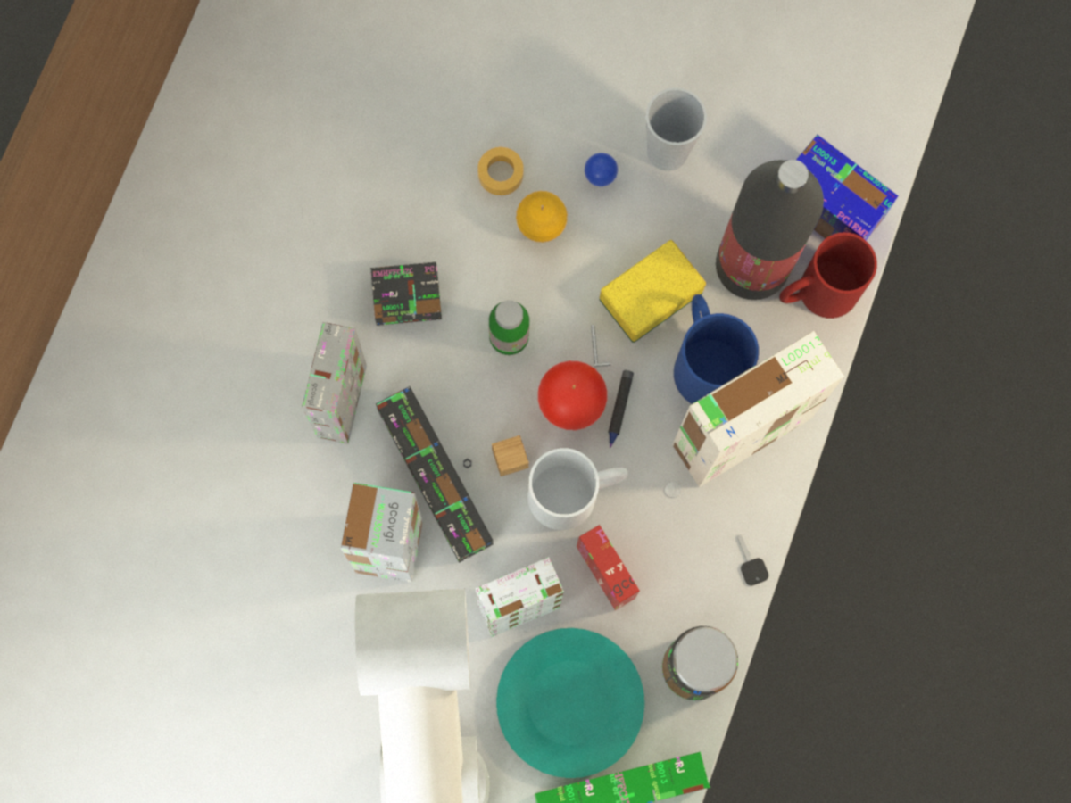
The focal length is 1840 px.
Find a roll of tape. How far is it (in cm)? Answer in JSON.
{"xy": [507, 158], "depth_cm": 216.6}
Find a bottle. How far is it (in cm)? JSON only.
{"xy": [768, 228], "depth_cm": 191.4}
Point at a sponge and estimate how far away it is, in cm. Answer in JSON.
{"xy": [651, 291], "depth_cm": 210.8}
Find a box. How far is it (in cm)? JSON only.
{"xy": [435, 474], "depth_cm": 205.7}
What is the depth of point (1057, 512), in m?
3.06
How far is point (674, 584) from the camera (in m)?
2.07
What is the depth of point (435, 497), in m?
2.05
